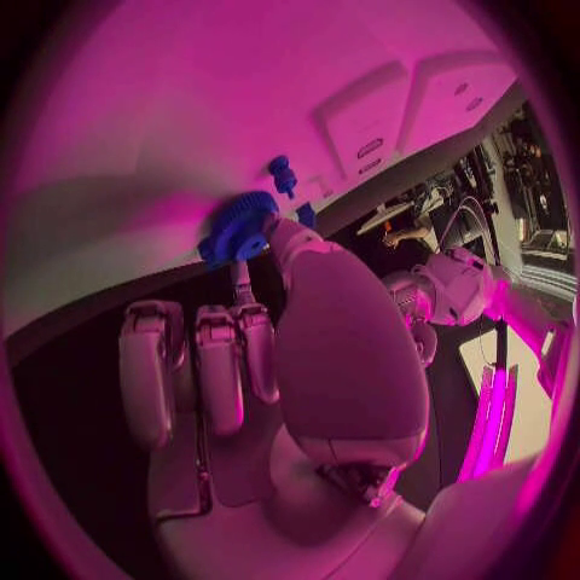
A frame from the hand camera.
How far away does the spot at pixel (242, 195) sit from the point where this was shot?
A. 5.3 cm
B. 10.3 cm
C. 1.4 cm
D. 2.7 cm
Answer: B
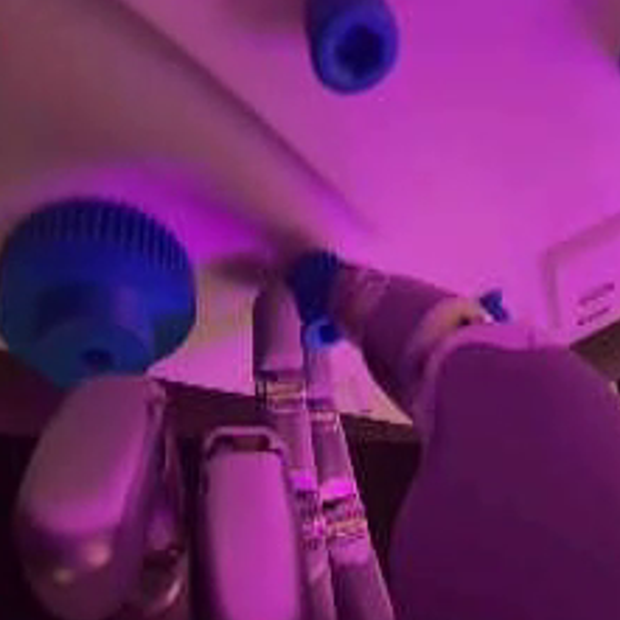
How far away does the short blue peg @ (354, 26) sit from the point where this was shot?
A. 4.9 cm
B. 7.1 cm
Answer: A
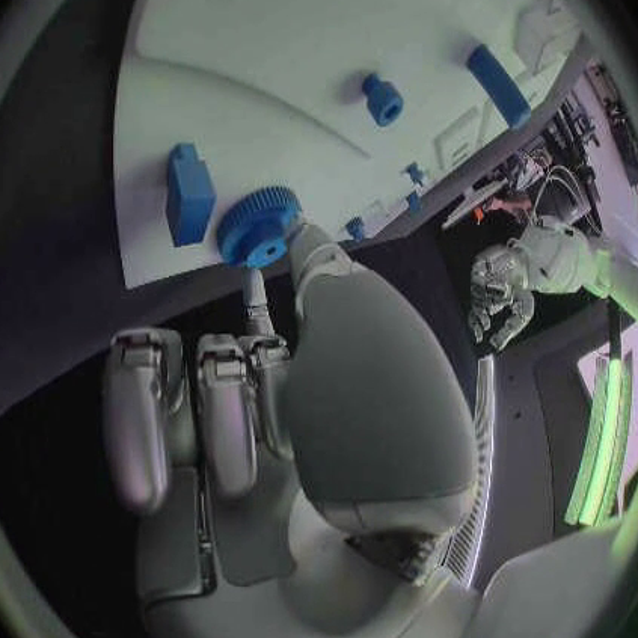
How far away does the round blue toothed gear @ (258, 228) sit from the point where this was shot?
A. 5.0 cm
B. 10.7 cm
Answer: B
